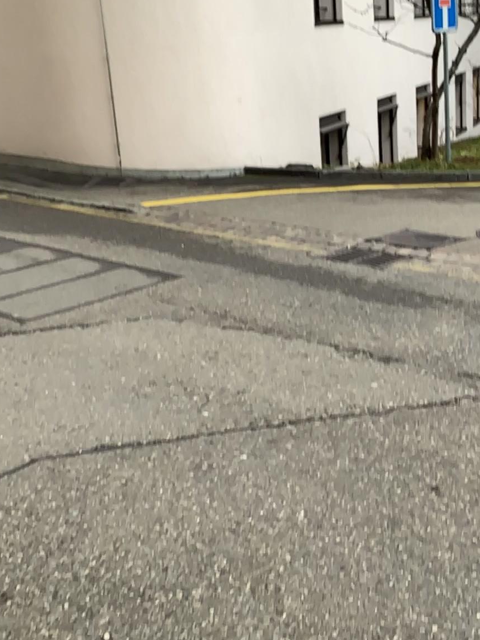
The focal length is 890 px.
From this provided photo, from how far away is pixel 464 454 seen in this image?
3215 millimetres

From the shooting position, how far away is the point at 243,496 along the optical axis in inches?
118

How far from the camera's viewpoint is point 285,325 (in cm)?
459

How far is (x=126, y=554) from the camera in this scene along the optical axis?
2.70 m

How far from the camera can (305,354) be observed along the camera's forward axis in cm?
420

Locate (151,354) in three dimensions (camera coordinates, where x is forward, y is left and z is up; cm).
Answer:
(426, 42, -16)

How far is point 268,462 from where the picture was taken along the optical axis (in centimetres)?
321

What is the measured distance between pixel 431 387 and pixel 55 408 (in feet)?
5.18

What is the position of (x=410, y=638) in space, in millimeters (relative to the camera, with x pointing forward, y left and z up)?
(2281, -428, -798)

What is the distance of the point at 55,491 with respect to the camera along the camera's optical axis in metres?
3.08

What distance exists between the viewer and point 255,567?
261cm

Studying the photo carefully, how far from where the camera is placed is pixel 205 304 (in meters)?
4.93

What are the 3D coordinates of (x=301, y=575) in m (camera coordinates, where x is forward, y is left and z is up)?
(2.56, -0.17, -0.72)
